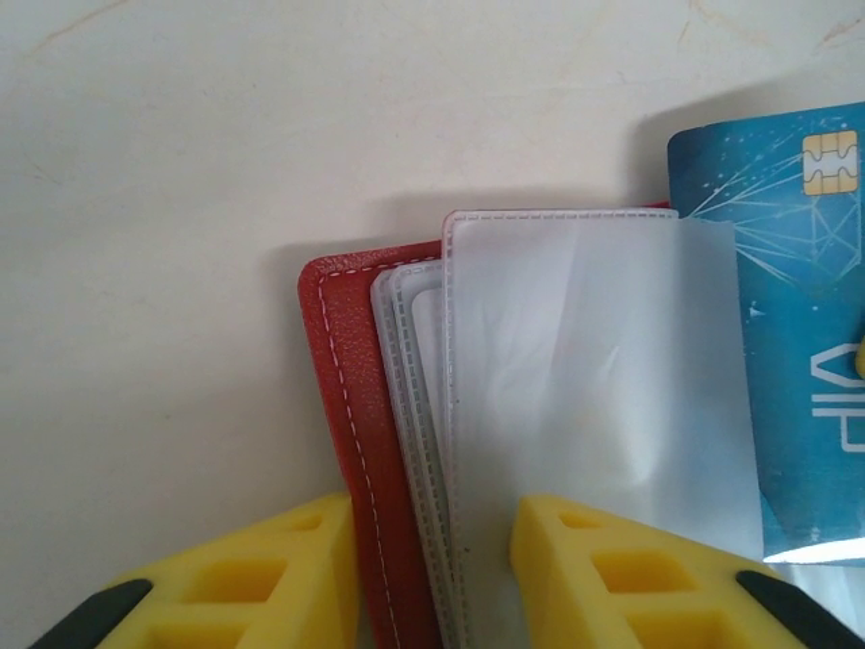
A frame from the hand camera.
For a robot that picked up the gold chip, which way would it carry it to reach the red card holder near column 345, row 406, left or right in the frame? Answer: left
To bring the blue card to the red card holder near column 345, row 406, is the motion to the right or to the left in the image? Answer: left
To be placed on the gold chip, does the blue card have to go down or up in the frame? Answer: up
Does forward motion of 5.1 centimeters put the gripper's fingertips on the far side of the point level with the gold chip? (yes/no) Answer: yes
Can you tell me whether the gripper should move up or down in the image to get closer to the red card holder near column 345, row 406? Answer: up
